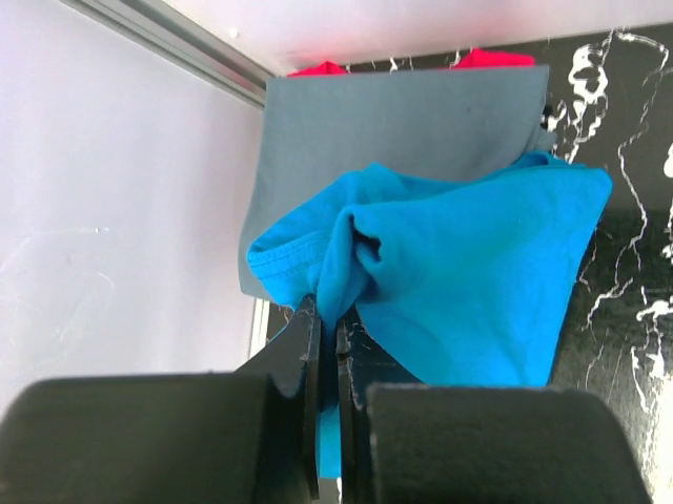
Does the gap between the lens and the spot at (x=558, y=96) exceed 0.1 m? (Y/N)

Y

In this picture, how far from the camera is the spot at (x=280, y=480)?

About 0.052 m

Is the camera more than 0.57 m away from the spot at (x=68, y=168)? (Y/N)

N

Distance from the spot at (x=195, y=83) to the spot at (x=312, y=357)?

About 0.369 m

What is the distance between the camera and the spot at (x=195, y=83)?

About 0.382 m

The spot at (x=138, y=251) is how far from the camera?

About 0.353 m

